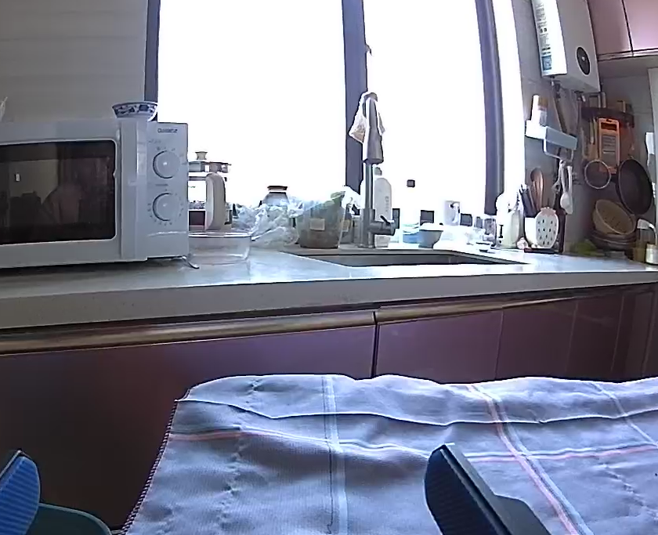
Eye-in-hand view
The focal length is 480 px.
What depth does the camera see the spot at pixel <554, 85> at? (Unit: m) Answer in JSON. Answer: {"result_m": 1.88}
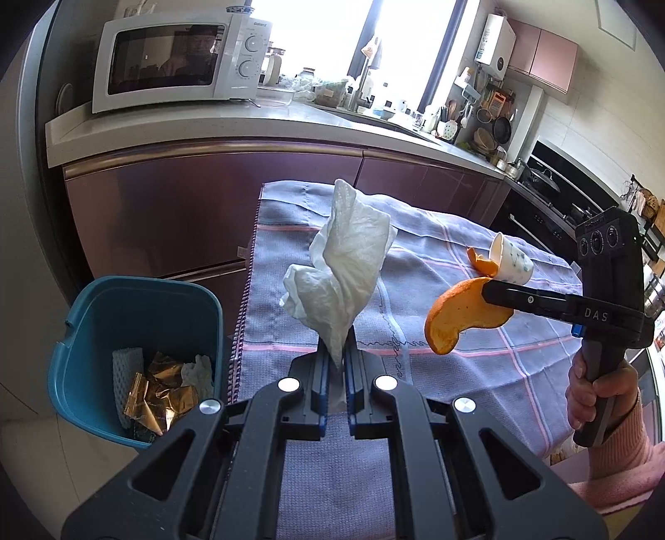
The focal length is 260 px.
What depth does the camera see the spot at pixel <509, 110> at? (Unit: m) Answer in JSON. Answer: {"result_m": 1.50}
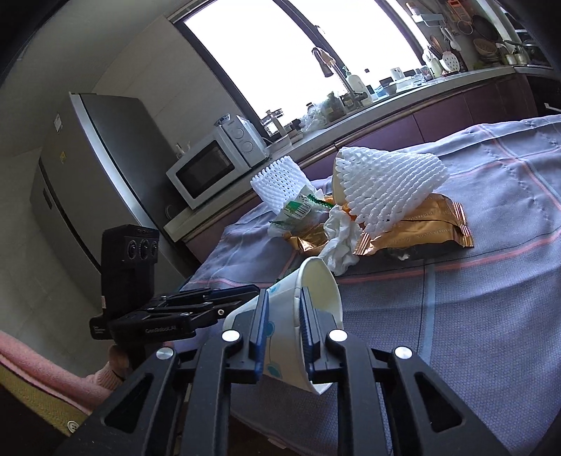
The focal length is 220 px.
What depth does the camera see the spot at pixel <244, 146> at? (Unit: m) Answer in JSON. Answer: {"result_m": 0.86}
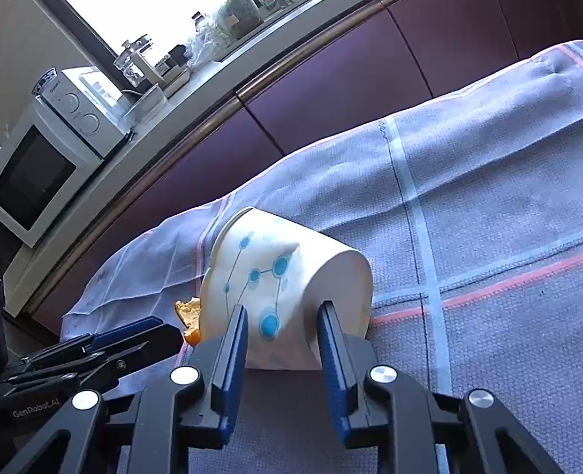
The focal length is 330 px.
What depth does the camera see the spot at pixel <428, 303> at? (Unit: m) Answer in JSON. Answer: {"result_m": 0.14}
